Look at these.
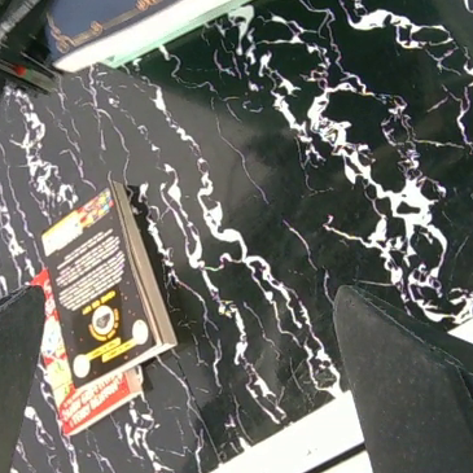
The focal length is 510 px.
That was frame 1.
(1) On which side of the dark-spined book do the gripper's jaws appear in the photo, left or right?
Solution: right
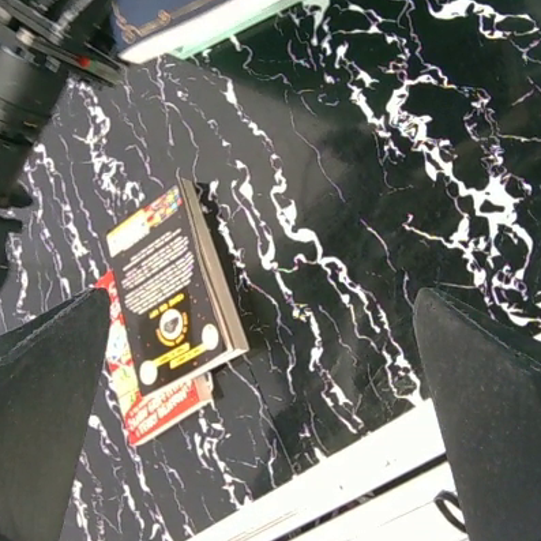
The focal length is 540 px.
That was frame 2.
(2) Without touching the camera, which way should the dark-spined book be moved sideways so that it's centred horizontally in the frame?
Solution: right
